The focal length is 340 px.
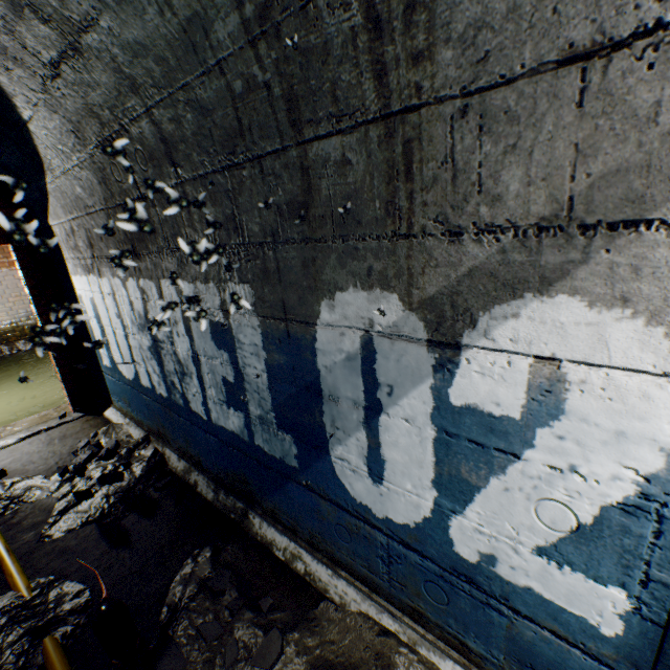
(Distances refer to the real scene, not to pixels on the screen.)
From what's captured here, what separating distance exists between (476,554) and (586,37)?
1.51 metres

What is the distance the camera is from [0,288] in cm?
707

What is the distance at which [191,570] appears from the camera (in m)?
2.05

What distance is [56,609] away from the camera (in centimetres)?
191

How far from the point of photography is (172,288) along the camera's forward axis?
2176mm

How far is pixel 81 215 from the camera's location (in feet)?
9.22

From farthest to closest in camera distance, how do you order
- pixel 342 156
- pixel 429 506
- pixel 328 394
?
pixel 328 394, pixel 429 506, pixel 342 156

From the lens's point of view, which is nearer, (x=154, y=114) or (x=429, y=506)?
(x=429, y=506)

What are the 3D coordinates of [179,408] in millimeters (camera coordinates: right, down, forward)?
(-1268, 602, 2732)

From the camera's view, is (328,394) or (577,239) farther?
(328,394)

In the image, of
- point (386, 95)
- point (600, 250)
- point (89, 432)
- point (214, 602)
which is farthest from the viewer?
point (89, 432)

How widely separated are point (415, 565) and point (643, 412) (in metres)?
1.13

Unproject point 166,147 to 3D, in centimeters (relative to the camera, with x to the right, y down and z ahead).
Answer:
(-83, -93, 165)

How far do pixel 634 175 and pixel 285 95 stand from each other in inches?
39.9

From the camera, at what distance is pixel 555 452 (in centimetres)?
95

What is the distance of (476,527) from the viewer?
1.20 meters

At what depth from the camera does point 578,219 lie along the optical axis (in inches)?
30.2

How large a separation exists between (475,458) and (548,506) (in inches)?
9.0

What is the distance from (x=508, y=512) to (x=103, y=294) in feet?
11.6

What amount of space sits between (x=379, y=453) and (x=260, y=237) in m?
1.07

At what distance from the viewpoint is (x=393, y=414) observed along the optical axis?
4.24ft

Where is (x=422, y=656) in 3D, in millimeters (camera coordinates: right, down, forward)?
(395, 1456, 1516)

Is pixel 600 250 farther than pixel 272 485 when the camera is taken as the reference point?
No
